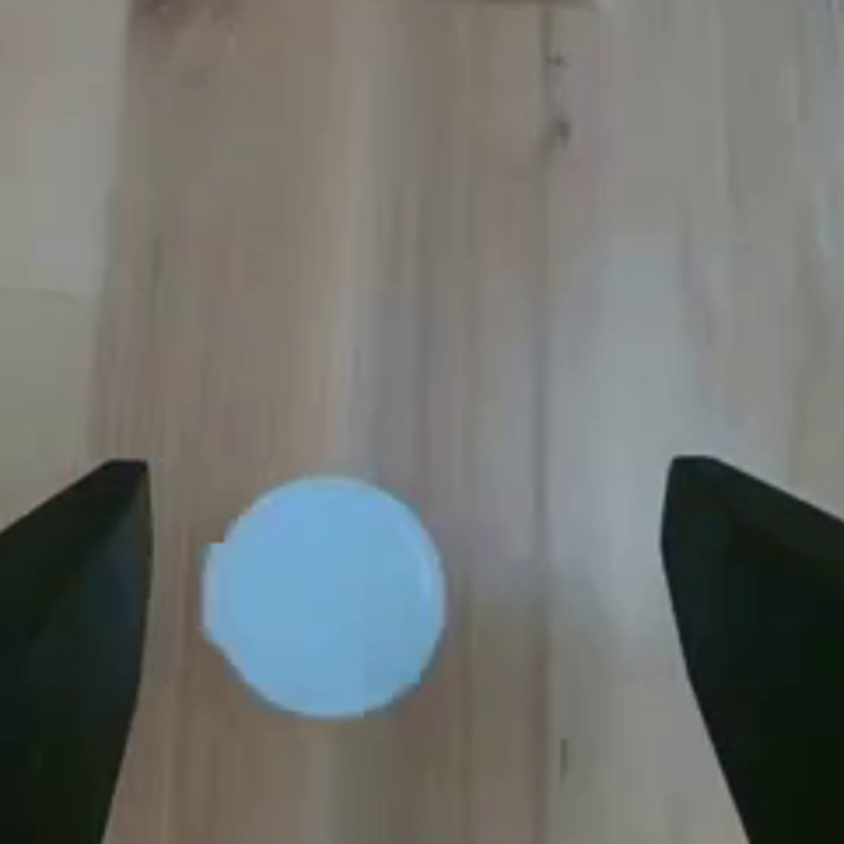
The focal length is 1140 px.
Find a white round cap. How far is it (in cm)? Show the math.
Position in the image: (327, 579)
Edge pixels: (246, 513), (414, 682)
Size in pixels = sqrt((414 - 246)^2 + (682 - 513)^2) = 238 px
True size: about 2.6 cm
Distance from the camera = focal length * true size / size in pixels = 1140 * 2.6 / 238 = 12.5 cm
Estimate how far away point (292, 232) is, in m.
0.201
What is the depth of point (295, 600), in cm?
12.6
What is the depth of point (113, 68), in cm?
20.7
